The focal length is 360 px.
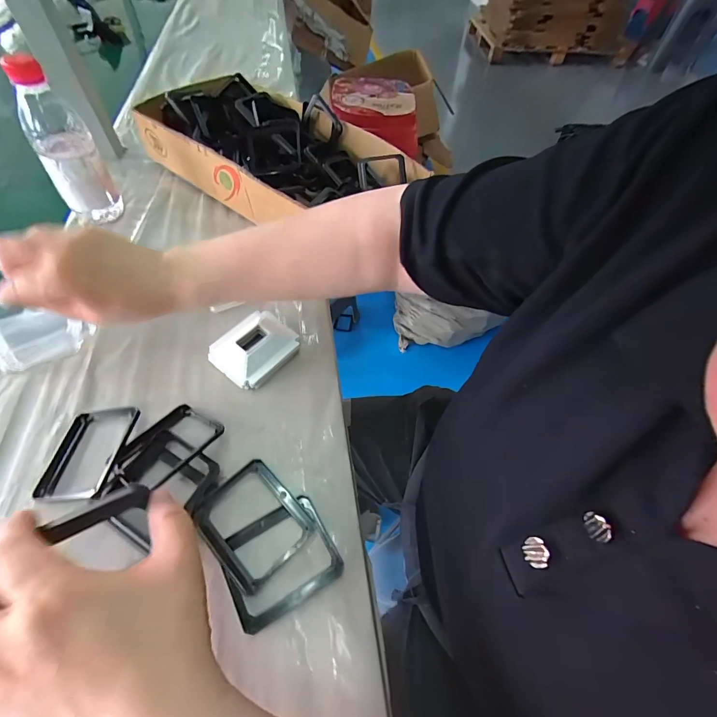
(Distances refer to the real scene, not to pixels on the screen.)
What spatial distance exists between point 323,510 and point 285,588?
6.1 centimetres

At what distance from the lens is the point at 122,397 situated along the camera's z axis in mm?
348

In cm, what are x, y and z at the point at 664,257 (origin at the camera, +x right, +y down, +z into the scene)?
(14.3, -4.7, 16.8)

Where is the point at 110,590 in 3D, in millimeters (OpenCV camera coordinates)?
(-114, 107, 165)

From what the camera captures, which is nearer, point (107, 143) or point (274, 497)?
point (274, 497)

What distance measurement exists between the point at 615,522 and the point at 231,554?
0.256m

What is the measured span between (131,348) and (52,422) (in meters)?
0.093

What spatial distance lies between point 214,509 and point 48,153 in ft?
1.502

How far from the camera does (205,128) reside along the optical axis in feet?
1.802

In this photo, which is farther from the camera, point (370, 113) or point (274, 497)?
point (370, 113)

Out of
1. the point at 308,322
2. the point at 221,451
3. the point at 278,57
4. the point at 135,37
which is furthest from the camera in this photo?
the point at 135,37

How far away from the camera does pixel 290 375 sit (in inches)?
14.89

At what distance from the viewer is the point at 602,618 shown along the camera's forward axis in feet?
0.534

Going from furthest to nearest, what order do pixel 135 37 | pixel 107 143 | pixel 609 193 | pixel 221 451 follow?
pixel 135 37 → pixel 107 143 → pixel 221 451 → pixel 609 193

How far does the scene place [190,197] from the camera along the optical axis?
0.547m

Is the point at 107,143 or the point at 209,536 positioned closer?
the point at 209,536

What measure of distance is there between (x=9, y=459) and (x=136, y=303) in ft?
0.598

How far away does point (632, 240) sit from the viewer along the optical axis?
7.01 inches

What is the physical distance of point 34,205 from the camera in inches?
31.82

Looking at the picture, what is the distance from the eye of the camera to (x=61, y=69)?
483 millimetres

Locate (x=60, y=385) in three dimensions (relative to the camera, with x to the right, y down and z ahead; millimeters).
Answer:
(-294, 26, 353)

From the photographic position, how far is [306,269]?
0.320 m

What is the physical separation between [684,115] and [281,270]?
0.880 ft
